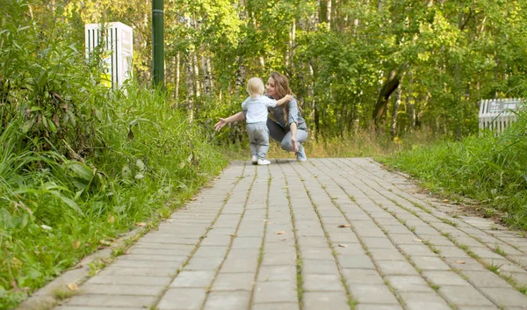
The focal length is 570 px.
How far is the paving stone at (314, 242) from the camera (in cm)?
391.0
